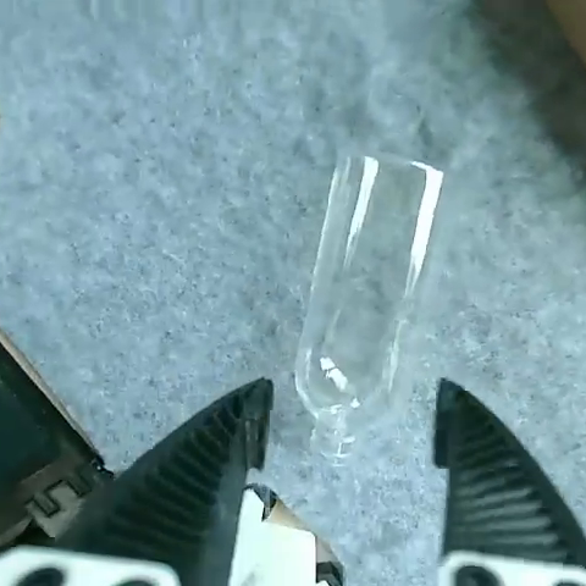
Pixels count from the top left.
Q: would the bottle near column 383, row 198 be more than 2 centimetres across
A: Yes
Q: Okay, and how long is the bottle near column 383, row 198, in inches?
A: About 4.8 inches
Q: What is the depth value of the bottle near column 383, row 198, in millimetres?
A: About 200 millimetres
